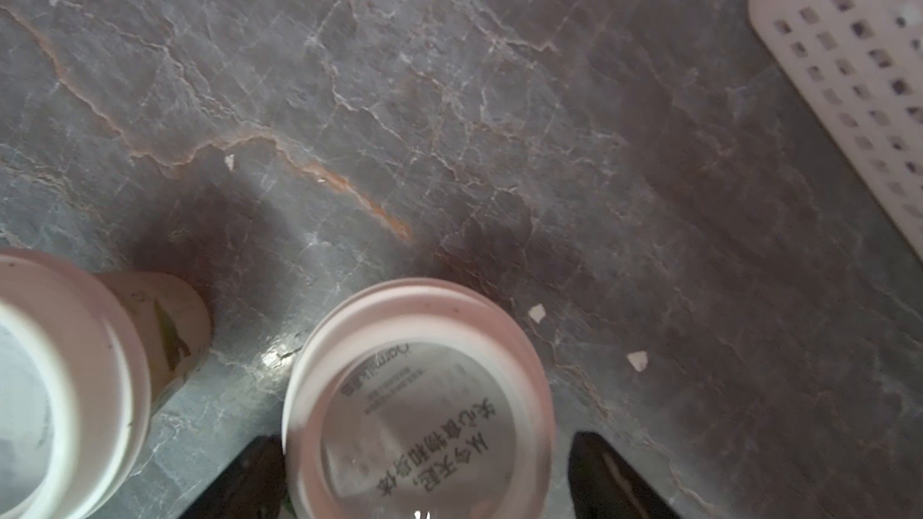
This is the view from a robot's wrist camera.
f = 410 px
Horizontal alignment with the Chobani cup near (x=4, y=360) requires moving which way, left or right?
left

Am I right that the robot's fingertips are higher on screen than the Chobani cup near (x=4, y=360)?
no

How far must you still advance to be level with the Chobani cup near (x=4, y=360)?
about 17 mm

